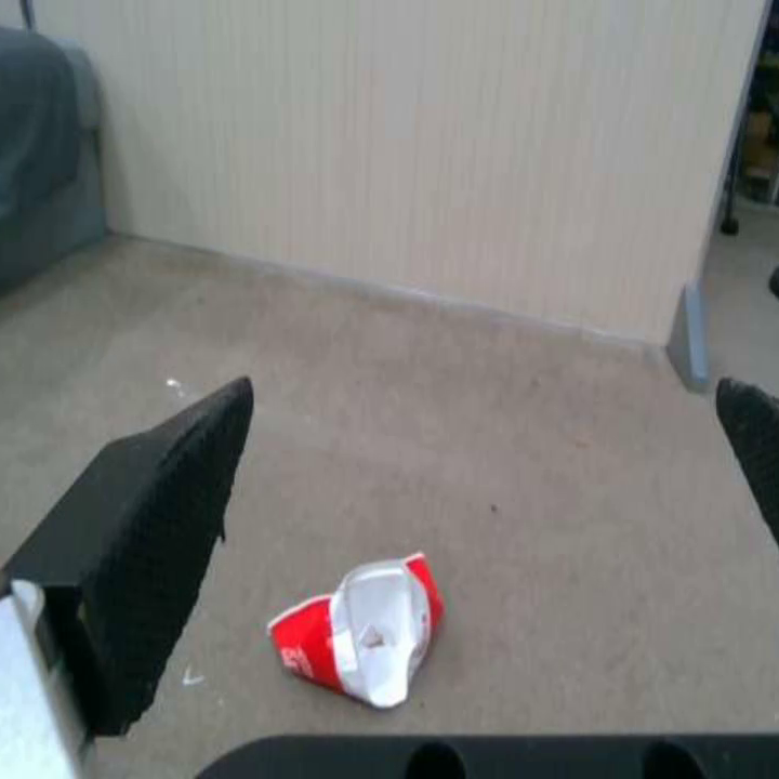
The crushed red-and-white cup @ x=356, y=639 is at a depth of 44 cm.
